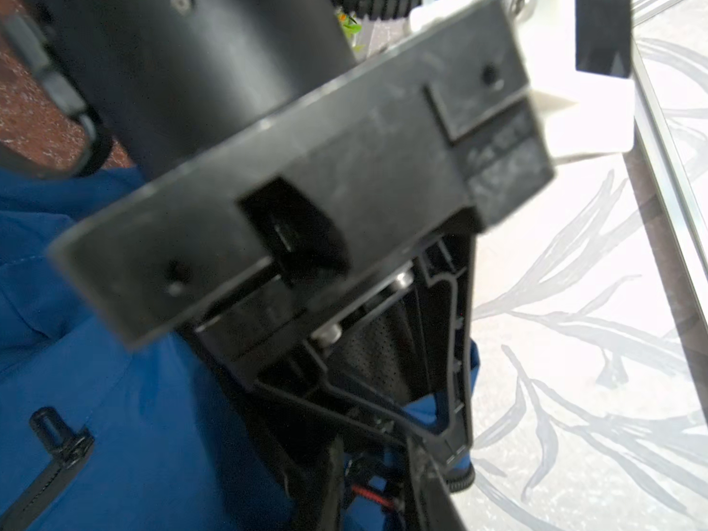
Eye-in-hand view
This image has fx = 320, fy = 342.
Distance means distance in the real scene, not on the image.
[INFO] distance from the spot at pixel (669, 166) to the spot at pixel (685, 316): 18 cm
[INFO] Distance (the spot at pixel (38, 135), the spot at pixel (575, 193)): 64 cm
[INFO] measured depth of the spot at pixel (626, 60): 9 cm
